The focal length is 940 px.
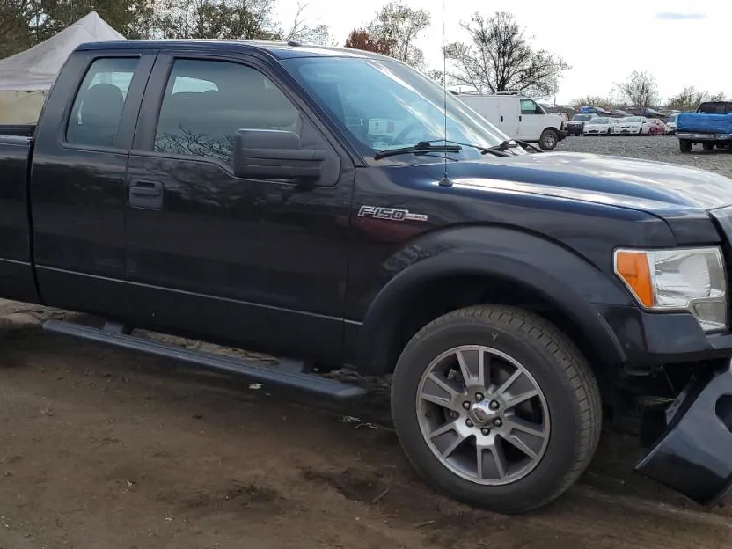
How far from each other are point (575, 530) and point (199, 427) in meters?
1.99

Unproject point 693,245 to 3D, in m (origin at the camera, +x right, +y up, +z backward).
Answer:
(1.21, 0.11, -3.54)

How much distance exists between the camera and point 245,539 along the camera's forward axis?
141 inches

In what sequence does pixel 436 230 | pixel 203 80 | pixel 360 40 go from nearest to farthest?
pixel 436 230
pixel 203 80
pixel 360 40

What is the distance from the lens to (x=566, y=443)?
359cm

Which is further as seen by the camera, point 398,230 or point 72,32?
point 72,32

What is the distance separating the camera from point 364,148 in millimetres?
4145

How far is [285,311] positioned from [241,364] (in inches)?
13.6

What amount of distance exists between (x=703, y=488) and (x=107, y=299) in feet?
9.83

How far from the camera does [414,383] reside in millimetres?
3883

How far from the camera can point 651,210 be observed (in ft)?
11.6

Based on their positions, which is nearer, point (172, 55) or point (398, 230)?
point (398, 230)

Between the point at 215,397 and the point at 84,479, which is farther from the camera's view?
the point at 215,397

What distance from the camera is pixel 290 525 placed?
3.71 metres

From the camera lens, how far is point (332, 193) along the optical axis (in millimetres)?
4083

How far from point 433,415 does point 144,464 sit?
137cm

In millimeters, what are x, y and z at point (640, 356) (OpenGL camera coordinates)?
(1006, -302, -3495)

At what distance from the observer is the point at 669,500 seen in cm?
402

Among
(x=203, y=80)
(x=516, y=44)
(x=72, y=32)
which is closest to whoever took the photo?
(x=203, y=80)

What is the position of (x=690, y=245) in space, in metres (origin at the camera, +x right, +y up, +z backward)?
(1.20, 0.11, -3.53)

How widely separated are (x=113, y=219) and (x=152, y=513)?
5.36 ft

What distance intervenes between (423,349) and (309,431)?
45.7 inches

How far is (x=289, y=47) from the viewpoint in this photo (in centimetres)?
464
